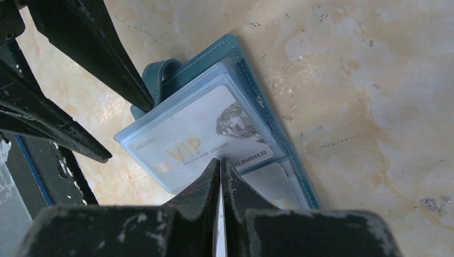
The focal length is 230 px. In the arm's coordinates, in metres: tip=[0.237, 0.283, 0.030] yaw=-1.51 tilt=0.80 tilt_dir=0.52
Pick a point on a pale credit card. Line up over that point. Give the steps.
Pale credit card: pixel (210, 131)
Spot straight below the gripper: (230, 155)
Offset right in the picture ≈ -0.002 m
Offset up in the picture ≈ 0.022 m
Picture right, in the arm's axes = (cos(yaw), sin(yaw)) = (cos(-1.51), sin(-1.51)) = (0.061, -0.998)
Picture up, in the arm's axes = (-sin(yaw), cos(yaw)) = (0.998, 0.061)
Move = offset right · picture right + offset up · picture up = -0.002 · (0.061, -0.998) + 0.022 · (0.998, 0.061) = (0.022, 0.003) m
Goal = tip + move = (0.237, 0.283) + (0.022, 0.003) = (0.259, 0.286) m
Distance to move = √(0.022² + 0.003²) = 0.022 m
Lined up already (within 0.02 m)? 0.022 ≥ 0.02, so no
